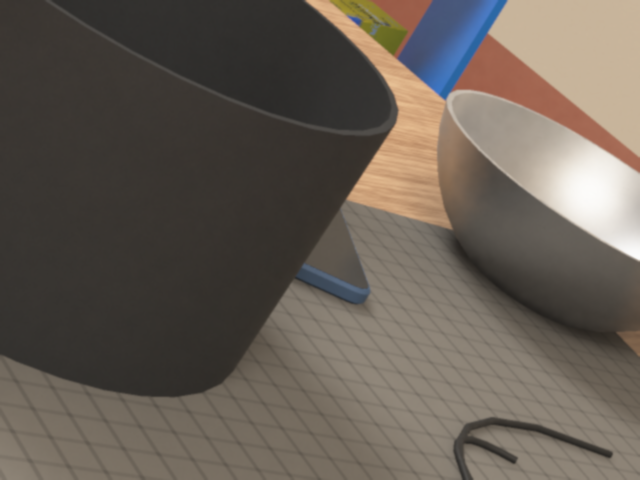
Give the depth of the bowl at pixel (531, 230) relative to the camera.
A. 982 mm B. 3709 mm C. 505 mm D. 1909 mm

A.

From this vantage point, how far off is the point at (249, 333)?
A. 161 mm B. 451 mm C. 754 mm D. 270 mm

C.

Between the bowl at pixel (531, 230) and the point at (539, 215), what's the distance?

10 mm

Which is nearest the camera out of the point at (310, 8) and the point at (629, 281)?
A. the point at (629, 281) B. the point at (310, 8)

B.

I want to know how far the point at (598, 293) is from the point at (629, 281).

17 mm

